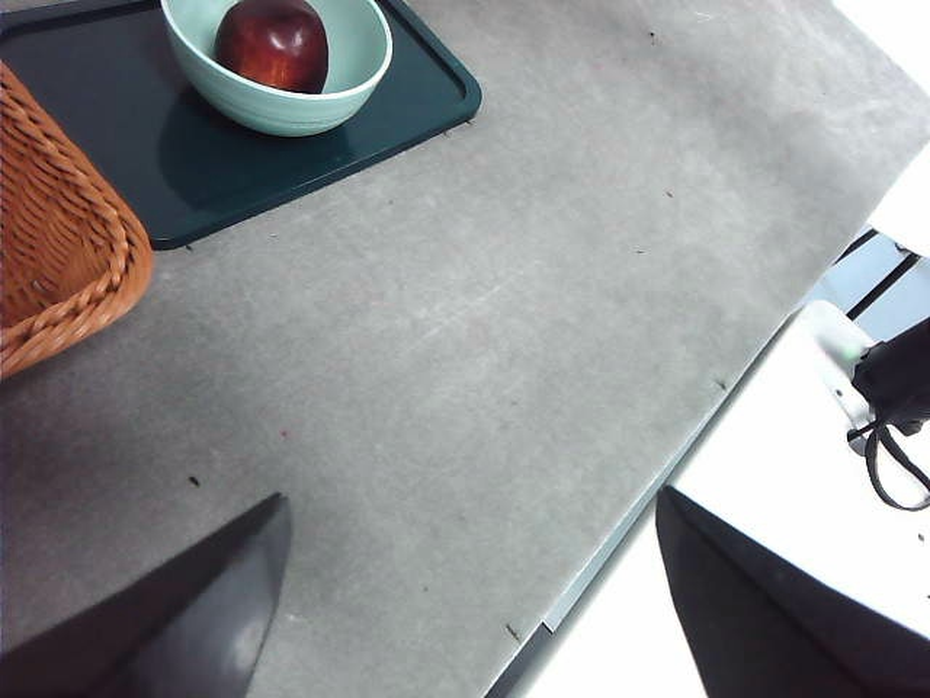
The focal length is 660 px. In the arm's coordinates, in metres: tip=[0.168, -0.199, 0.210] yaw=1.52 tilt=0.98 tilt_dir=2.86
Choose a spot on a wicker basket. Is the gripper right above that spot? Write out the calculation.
Wicker basket: pixel (76, 253)
Where the gripper would land: (328, 665)
Error right in the picture ≈ -0.128 m
Error up in the picture ≈ 0.141 m
Picture right, in the arm's axes = (cos(yaw), sin(yaw)) = (cos(1.52), sin(1.52)) = (0.051, 0.999)
Picture up, in the arm's axes = (-sin(yaw), cos(yaw)) = (-0.999, 0.051)
Move = error right × picture right + error up × picture up = -0.128 × (0.051, 0.999) + 0.141 × (-0.999, 0.051) = (-0.147, -0.121) m
New position = tip + move = (0.168, -0.199) + (-0.147, -0.121) = (0.021, -0.320) m
Length of the move = √((-0.147)² + (-0.121)²) = 0.190 m
Lined up (within 0.02 m)? 0.190 ≥ 0.02, so no
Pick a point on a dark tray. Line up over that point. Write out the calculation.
Dark tray: pixel (195, 173)
Where the gripper would land: (328, 665)
Error right in the picture ≈ -0.103 m
Error up in the picture ≈ 0.232 m
Picture right, in the arm's axes = (cos(yaw), sin(yaw)) = (cos(1.52), sin(1.52)) = (0.051, 0.999)
Picture up, in the arm's axes = (-sin(yaw), cos(yaw)) = (-0.999, 0.051)
Move = error right × picture right + error up × picture up = -0.103 × (0.051, 0.999) + 0.232 × (-0.999, 0.051) = (-0.237, -0.091) m
New position = tip + move = (0.168, -0.199) + (-0.237, -0.091) = (-0.069, -0.290) m
Length of the move = √((-0.237)² + (-0.091)²) = 0.254 m
Lined up already (within 0.02 m)? 0.254 ≥ 0.02, so no
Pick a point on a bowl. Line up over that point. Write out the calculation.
Bowl: pixel (359, 42)
Where the gripper would land: (328, 665)
Error right in the picture ≈ -0.031 m, ignoring height (the point only appears right of the landing spot because of the viewpoint)
Error up in the picture ≈ 0.329 m
Picture right, in the arm's axes = (cos(yaw), sin(yaw)) = (cos(1.52), sin(1.52)) = (0.051, 0.999)
Picture up, in the arm's axes = (-sin(yaw), cos(yaw)) = (-0.999, 0.051)
Move = error right × picture right + error up × picture up = -0.031 × (0.051, 0.999) + 0.329 × (-0.999, 0.051) = (-0.330, -0.014) m
New position = tip + move = (0.168, -0.199) + (-0.330, -0.014) = (-0.162, -0.213) m
Length of the move = √((-0.330)² + (-0.014)²) = 0.330 m
Lined up already (within 0.02 m)? 0.330 ≥ 0.02, so no
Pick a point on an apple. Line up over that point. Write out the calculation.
Apple: pixel (269, 39)
Where the gripper would land: (328, 665)
Error right in the picture ≈ -0.076 m
Error up in the picture ≈ 0.282 m
Picture right, in the arm's axes = (cos(yaw), sin(yaw)) = (cos(1.52), sin(1.52)) = (0.051, 0.999)
Picture up, in the arm's axes = (-sin(yaw), cos(yaw)) = (-0.999, 0.051)
Move = error right × picture right + error up × picture up = -0.076 × (0.051, 0.999) + 0.282 × (-0.999, 0.051) = (-0.286, -0.062) m
New position = tip + move = (0.168, -0.199) + (-0.286, -0.062) = (-0.118, -0.261) m
Length of the move = √((-0.286)² + (-0.062)²) = 0.293 m
Lined up already (within 0.02 m)? 0.293 ≥ 0.02, so no
